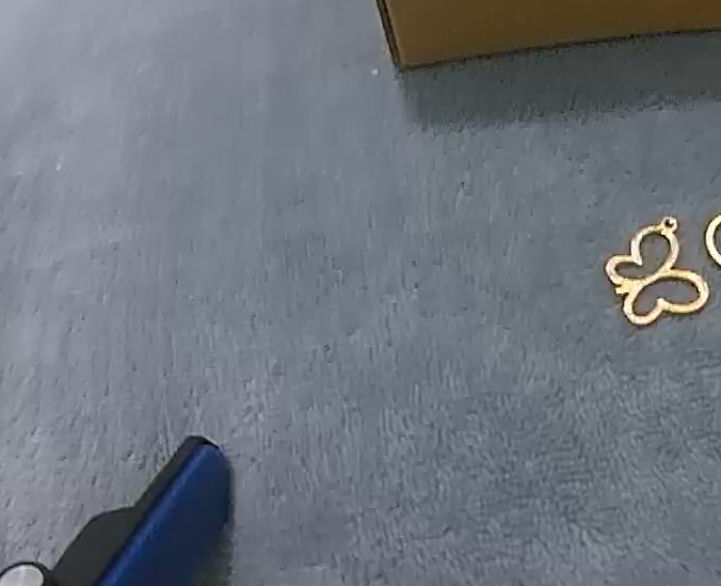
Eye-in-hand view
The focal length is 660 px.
<question>I want to know how far the surface at (317, 120) is from the camera. In cm, please.</question>
<answer>15.3 cm</answer>
<question>The surface at (111, 307) is how far from the surface at (22, 46)? In cm, please.</question>
<answer>14.9 cm</answer>
<question>Relative to the camera, is the surface at (670, 251) nearer than the surface at (22, 46)? (Y/N)</question>
<answer>Y</answer>
